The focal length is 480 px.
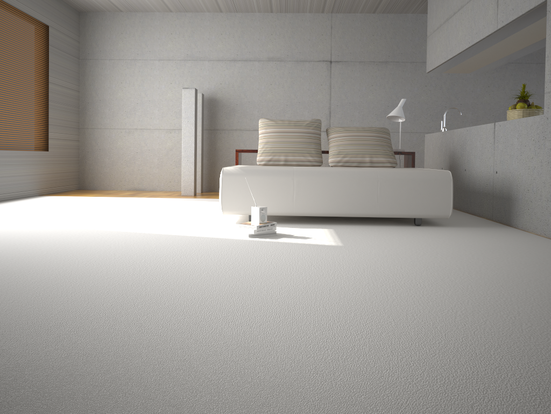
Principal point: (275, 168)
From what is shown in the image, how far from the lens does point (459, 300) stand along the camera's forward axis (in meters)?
2.11

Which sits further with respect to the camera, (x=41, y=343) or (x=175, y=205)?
(x=175, y=205)

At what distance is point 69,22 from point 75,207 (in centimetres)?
392

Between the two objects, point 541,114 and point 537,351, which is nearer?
point 537,351

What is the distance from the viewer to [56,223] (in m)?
4.26

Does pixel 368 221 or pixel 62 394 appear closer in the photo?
pixel 62 394

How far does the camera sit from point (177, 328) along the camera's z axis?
1724mm

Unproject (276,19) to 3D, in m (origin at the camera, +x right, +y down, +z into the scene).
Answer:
(0.02, -2.61, 8.32)

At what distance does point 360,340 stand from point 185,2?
723cm

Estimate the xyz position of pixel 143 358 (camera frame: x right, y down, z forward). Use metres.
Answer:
(-0.41, 0.58, 1.46)

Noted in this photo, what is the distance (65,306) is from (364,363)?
1232 millimetres

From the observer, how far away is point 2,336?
1.62 m

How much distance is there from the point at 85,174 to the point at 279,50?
4090 millimetres

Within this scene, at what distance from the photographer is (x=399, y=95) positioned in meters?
8.29

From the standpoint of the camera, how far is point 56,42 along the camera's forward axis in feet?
24.8

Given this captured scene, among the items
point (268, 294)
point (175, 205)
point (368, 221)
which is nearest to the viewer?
point (268, 294)

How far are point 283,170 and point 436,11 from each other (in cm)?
407

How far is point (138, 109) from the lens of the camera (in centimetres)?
842

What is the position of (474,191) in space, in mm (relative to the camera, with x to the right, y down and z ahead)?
(2266, 258, 5406)

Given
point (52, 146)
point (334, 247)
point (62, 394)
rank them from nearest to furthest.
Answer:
1. point (62, 394)
2. point (334, 247)
3. point (52, 146)

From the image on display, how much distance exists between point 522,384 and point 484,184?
415 centimetres

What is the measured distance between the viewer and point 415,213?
436 cm

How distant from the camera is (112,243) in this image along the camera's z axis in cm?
334
